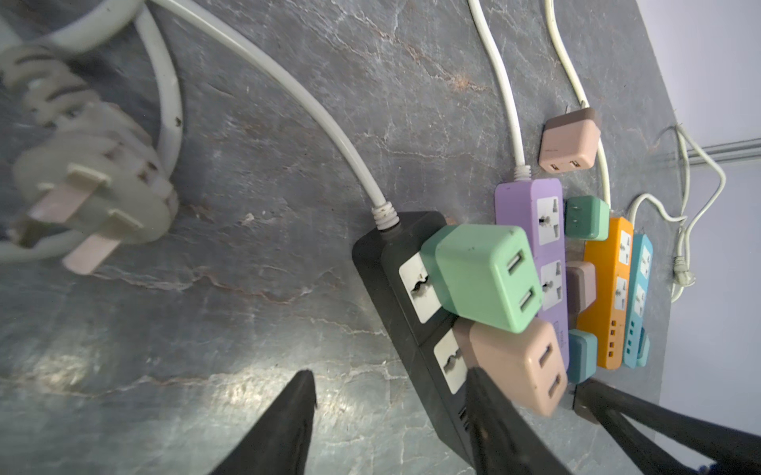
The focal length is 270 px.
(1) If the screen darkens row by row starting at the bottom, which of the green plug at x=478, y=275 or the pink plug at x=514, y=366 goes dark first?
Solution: the pink plug
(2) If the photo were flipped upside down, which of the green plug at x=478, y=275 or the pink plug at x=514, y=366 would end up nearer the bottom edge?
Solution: the green plug
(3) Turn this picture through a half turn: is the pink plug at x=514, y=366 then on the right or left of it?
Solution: left
